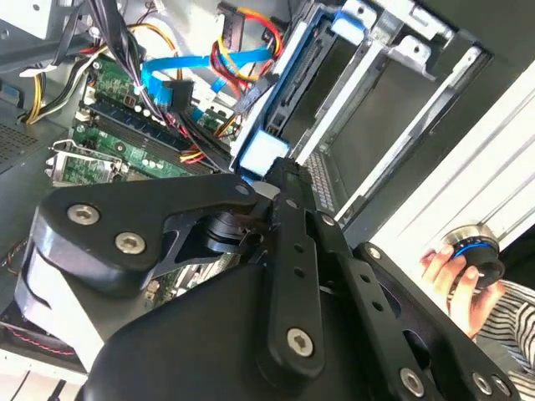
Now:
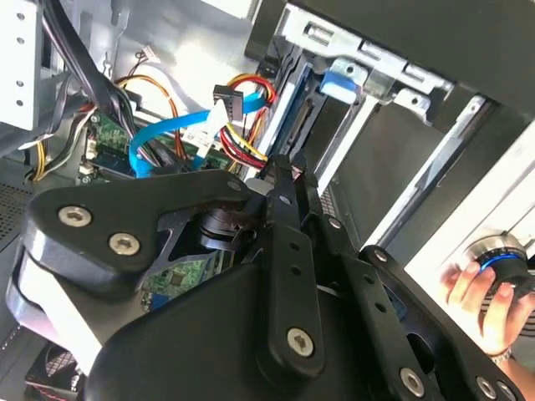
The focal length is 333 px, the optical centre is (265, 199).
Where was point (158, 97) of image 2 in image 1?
[164, 50]
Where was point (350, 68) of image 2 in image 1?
[361, 9]
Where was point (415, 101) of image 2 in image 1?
[416, 50]
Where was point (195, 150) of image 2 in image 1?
[196, 101]
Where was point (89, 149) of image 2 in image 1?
[88, 95]
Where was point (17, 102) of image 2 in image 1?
[34, 6]
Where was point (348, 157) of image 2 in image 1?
[341, 131]
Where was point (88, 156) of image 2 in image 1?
[86, 102]
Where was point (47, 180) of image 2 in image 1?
[40, 125]
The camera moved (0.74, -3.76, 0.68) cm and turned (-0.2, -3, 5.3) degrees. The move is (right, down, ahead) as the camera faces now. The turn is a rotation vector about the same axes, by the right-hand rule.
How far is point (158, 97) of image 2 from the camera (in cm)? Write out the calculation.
In image 1: (164, 50)
Lens distortion: small
Corrected for the turn = (164, 50) rotated by (0.2, 3, -5.3) degrees = (169, 60)
Disparity in y = 60 - 97 = -37 px
Pixels from centre = 60 - 199 = -139 px
Depth = (focal length * move down - pixels from centre * move ahead) / disparity = (333 * (-3.76) - (-139) * 0.68) / (-37) = (-1252.08 - (-94.52)) / (-37) = -1157.56 / (-37) = 31.3 cm
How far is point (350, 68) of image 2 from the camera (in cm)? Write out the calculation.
In image 1: (361, 9)
Lens distortion: small
Corrected for the turn = (361, 9) rotated by (0.2, 3, -5.3) degrees = (362, -4)
Disparity in y = -4 - 68 = -72 px
Pixels from centre = -4 - 199 = -203 px
Depth = (focal length * move down - pixels from centre * move ahead) / disparity = (333 * (-3.76) - (-203) * 0.68) / (-72) = (-1252.08 - (-138.04)) / (-72) = -1114.04 / (-72) = 15.5 cm
